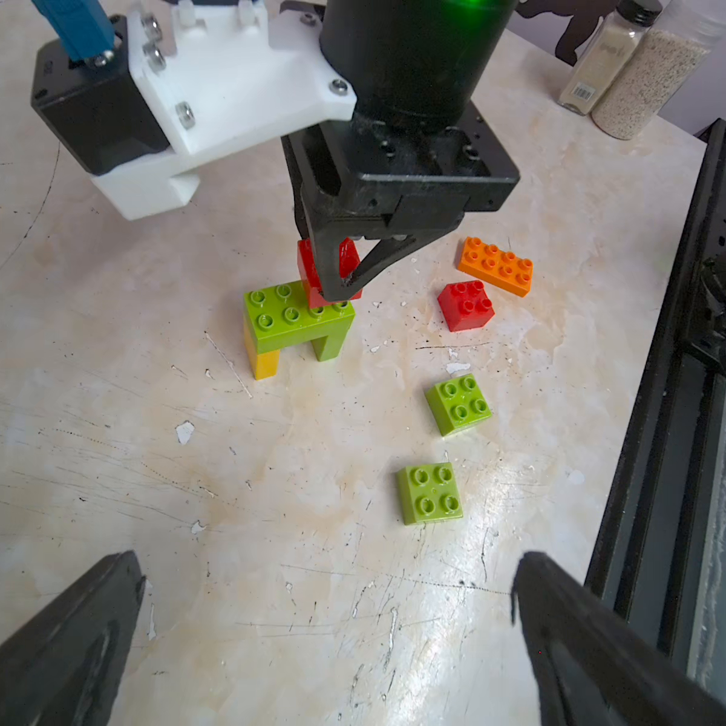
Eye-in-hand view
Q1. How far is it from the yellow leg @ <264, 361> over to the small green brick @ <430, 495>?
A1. 130 mm.

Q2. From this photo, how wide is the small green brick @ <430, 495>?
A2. 36 mm.

